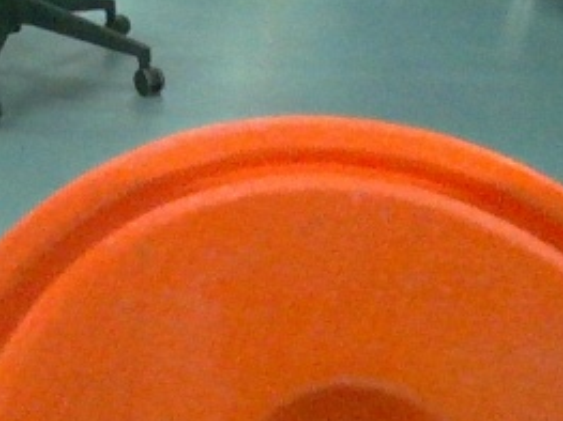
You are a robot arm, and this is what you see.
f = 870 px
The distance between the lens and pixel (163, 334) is 0.086 meters.
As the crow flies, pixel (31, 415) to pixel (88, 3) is 1.998 meters.
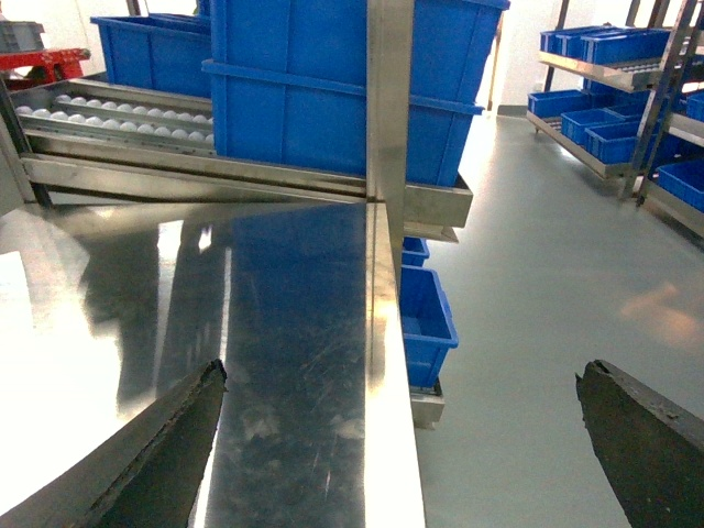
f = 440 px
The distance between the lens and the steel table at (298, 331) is 0.449 meters.
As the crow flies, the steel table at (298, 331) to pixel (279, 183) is 0.411 meters.
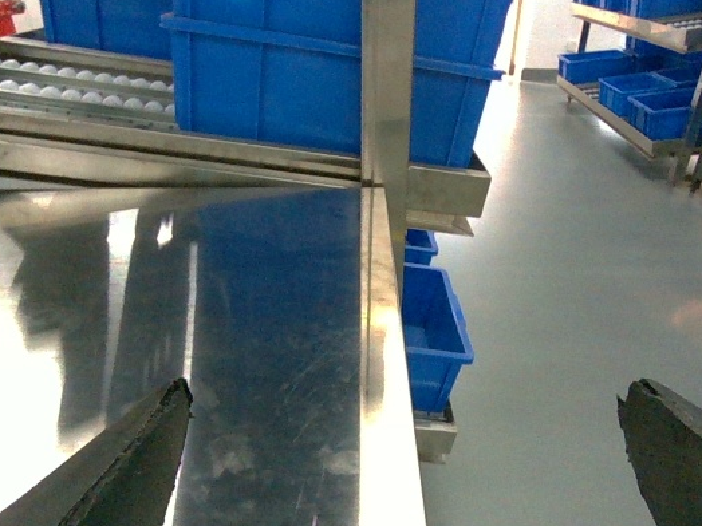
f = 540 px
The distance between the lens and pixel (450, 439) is 1.089 meters.
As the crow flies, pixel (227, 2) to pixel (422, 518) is 0.698 meters.
